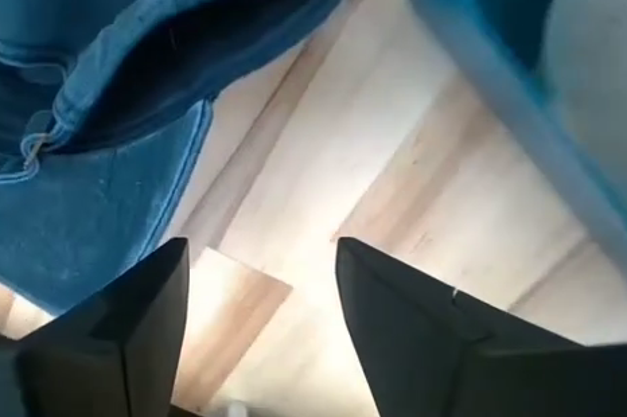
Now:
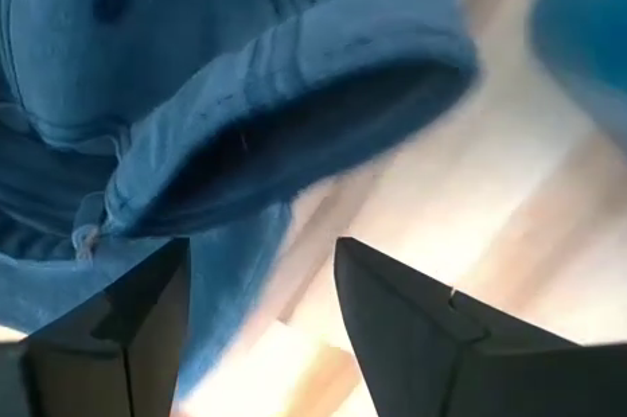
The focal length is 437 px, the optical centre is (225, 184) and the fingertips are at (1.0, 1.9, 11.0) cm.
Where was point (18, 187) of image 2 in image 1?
out of view
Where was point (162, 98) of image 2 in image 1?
[102, 26]
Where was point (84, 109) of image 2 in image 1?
[34, 32]
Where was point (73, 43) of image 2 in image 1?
out of view
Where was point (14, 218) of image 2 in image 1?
out of view
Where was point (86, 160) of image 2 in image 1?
[31, 91]
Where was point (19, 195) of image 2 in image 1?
out of view
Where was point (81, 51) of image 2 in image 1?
out of view
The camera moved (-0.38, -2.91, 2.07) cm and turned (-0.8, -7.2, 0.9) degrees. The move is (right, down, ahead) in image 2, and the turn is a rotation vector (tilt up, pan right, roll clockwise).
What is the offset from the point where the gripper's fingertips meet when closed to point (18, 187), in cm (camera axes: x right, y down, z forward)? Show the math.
In image 1: out of view, so can't triangulate
Estimated depth ~ 14.3 cm
Right of the camera = (x - centre x) * depth / focal length = (18 - 225) * 14.3 / 437 = -6.8 cm
Down from the camera = (y - centre y) * depth / focal length = (187 - 184) * 14.3 / 437 = 0.1 cm
Offset = (right, down, depth) - fingertips = (-6.8, 0.1, 14.3) - (1.0, 1.9, 11.0) = (-7.8, -1.8, 3.3) cm
Between the fingers? no
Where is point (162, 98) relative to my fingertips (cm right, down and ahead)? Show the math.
In image 1: (102, 26)
Lens distortion: small
With the camera's turn undone = (102, 26) rotated by (0.8, 7.2, -0.9) degrees = (157, 25)
Shift in y = 25 - 98 = -73 px
Pixels from centre = 25 - 184 = -159 px
Depth = (focal length * move down - pixels from centre * move ahead) / shift = (437 * (-2.91) - (-159) * 2.07) / (-73) = (-1271.67 - (-329.13)) / (-73) = -942.54 / (-73) = 12.9 cm
Right of the camera = (x - centre x) * depth / focal length = (162 - 225) * 12.9 / 437 = -1.9 cm
Down from the camera = (y - centre y) * depth / focal length = (98 - 184) * 12.9 / 437 = -2.5 cm
Offset = (right, down, depth) - fingertips = (-1.9, -2.5, 12.9) - (1.0, 1.9, 11.0) = (-2.9, -4.4, 1.9) cm
Between the fingers? no
